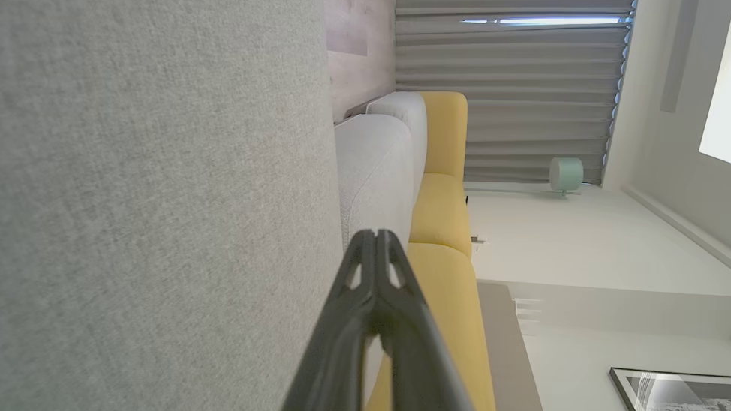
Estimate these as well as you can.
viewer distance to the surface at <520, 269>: 2073 mm
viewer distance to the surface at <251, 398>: 204 mm
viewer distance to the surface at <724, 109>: 2277 mm
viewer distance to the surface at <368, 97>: 2324 mm
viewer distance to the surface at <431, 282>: 1430 mm
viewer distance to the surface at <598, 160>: 3393 mm
